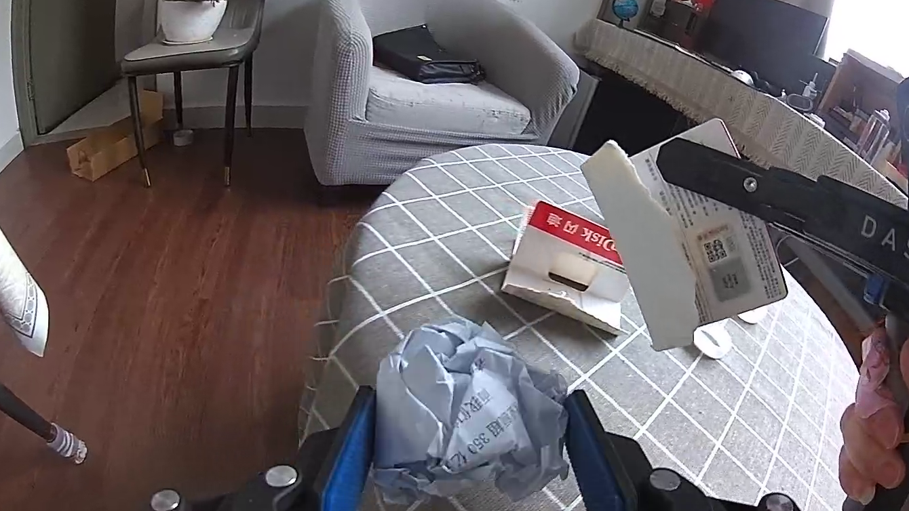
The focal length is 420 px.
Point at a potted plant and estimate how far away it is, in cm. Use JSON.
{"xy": [202, 19], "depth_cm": 83.0}
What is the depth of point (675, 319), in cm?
13.2
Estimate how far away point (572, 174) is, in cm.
40.1
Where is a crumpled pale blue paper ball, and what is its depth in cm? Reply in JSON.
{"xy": [467, 419], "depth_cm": 9.7}
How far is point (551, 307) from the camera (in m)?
0.235
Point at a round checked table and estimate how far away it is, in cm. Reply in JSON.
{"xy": [644, 419], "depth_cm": 19.1}
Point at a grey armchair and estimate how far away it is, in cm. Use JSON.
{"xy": [433, 87], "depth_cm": 103.9}
